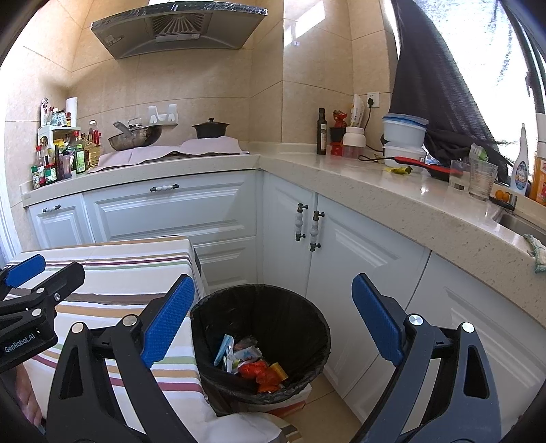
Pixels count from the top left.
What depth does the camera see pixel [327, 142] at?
approximately 1012 mm
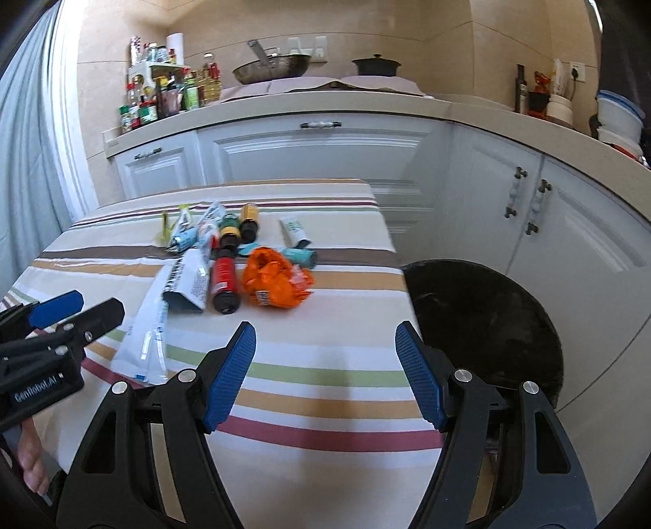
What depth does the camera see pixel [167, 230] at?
approximately 260 mm
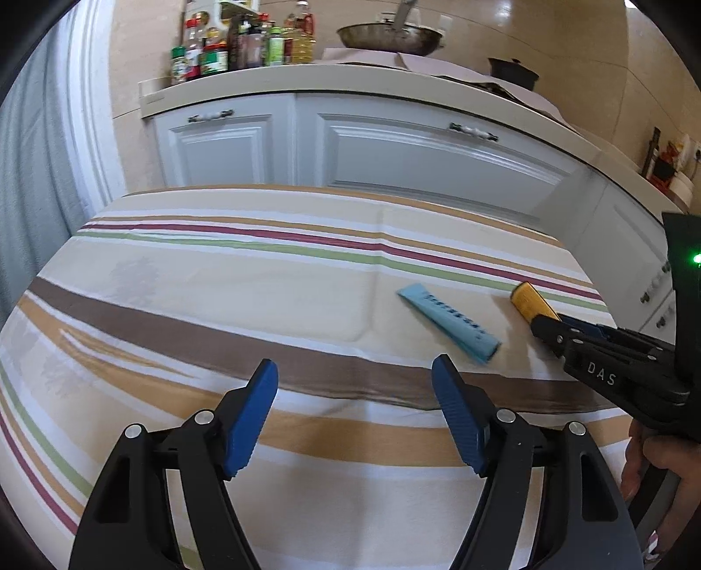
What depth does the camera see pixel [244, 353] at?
approximately 157 mm
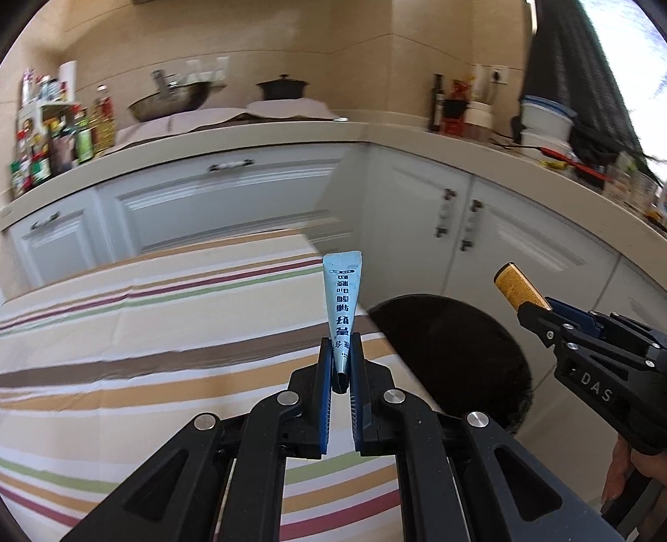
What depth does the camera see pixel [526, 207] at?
approximately 387 mm
